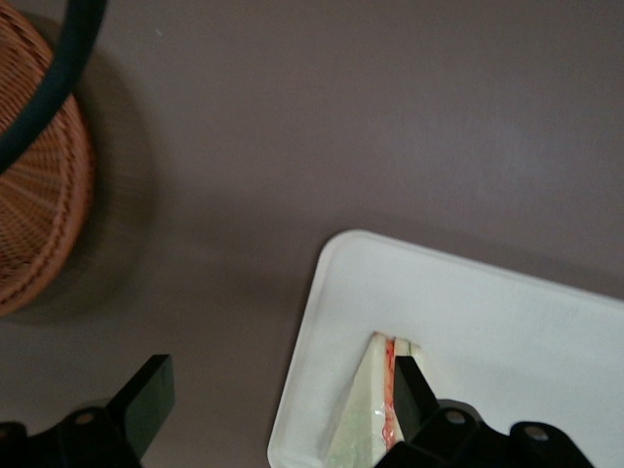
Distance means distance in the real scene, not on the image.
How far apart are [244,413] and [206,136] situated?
0.27 m

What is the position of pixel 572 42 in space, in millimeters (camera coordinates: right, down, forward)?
(202, -154, 295)

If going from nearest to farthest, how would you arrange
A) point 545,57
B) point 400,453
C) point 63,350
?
point 400,453, point 545,57, point 63,350

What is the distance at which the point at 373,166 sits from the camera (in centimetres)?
32.6

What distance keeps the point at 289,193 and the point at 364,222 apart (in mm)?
72

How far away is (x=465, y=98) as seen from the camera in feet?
1.01

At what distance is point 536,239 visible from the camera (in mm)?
322

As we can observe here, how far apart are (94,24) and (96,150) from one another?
26.3 cm

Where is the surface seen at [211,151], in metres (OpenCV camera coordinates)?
(-0.093, -0.078, 0.338)

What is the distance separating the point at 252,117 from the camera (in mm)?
330

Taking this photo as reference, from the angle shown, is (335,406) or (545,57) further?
(335,406)

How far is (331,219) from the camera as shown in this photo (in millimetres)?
338

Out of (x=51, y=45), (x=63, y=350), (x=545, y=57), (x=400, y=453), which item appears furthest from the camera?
(x=63, y=350)

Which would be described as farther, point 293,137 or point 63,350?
point 63,350

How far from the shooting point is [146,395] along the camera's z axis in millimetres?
125

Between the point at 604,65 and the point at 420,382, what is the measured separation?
1.033ft

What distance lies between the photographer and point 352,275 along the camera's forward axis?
1.113ft

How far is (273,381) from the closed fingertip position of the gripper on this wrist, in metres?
0.23

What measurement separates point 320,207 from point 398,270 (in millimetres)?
89

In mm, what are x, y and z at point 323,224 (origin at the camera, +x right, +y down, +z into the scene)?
(8, -13, 339)

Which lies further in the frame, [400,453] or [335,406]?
[335,406]

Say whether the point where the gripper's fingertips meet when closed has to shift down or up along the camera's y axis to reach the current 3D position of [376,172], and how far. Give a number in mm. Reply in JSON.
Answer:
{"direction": "up", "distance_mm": 110}

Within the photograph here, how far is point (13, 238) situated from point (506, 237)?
45.0 centimetres

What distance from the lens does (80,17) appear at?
0.385 ft

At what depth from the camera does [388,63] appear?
0.31 metres

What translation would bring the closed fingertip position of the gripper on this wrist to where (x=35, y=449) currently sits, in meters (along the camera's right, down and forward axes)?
(-0.061, 0.003, -0.065)

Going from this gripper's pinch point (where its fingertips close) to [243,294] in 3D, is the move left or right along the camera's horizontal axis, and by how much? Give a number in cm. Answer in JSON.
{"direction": "left", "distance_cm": 5.6}
